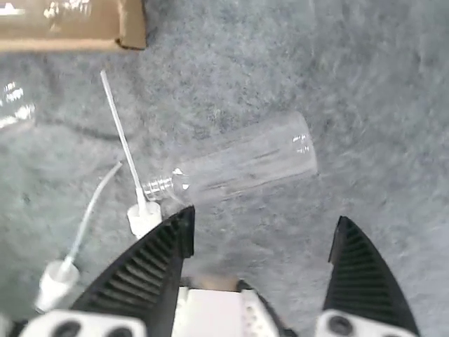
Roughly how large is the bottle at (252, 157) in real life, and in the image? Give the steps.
Actual size ≈ 13.1 cm
Endpoints: (143, 188), (312, 141)
Apparent size = √((312 − 143)² + (188 − 141)²) = 175 px
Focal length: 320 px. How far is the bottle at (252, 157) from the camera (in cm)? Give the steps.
Depth = focal length × actual size / apparent size = 320 × 13.1 / 175 = 24.0 cm
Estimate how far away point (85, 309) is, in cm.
8.0
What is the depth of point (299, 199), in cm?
24.3
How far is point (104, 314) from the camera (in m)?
0.079
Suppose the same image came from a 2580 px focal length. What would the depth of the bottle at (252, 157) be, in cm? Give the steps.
Depth = focal length × actual size / apparent size = 2580 × 13.1 / 175 = 193.1 cm
